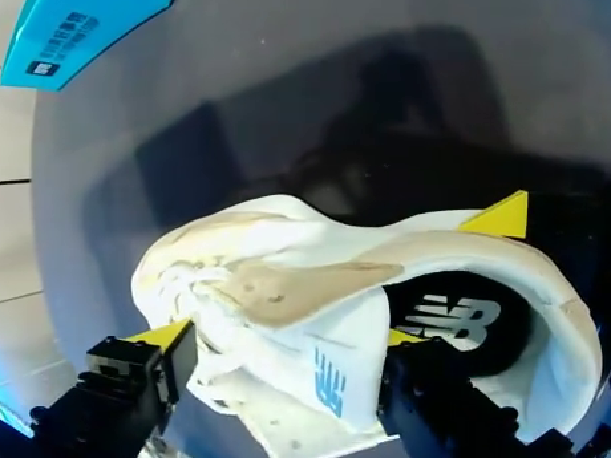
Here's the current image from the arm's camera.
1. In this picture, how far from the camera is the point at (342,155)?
about 17.4 cm
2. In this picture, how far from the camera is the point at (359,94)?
about 16.3 cm
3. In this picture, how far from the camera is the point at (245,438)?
about 25.5 cm
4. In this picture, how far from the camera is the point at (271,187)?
about 19.6 cm
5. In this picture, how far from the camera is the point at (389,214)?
about 16.9 cm
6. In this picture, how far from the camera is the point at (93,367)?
about 5.6 cm
